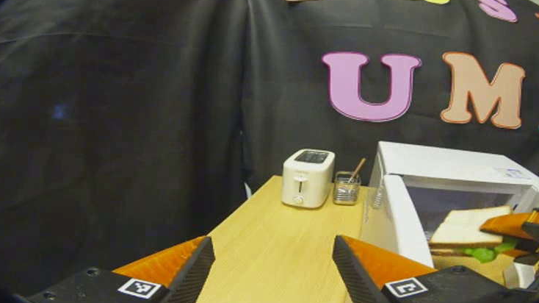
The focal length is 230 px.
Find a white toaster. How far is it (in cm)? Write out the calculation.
Pixel: (305, 176)
Edge pixels: (283, 176), (331, 180)
Apparent size = sqrt((331 - 283)^2 + (180 - 176)^2) = 48 px
Actual size: about 13.4 cm
Distance = focal length * actual size / apparent size = 230 * 13.4 / 48 = 64.2 cm
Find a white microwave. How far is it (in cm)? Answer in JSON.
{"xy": [429, 182], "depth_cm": 32.5}
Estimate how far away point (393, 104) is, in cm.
65.9
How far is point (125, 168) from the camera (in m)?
0.449
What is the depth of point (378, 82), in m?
0.662
